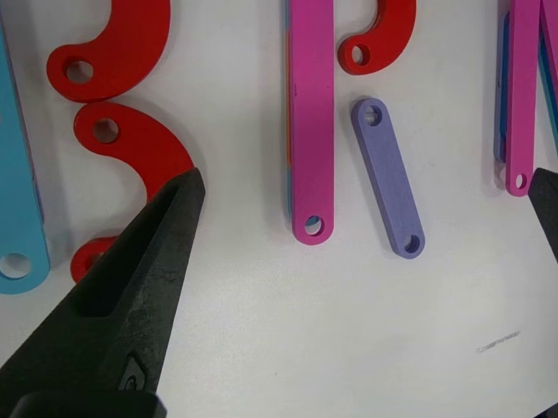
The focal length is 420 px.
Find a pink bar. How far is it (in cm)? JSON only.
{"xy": [310, 24], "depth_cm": 18.1}
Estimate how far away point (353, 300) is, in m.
0.221
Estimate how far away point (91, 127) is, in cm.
15.2
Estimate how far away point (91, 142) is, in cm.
15.2
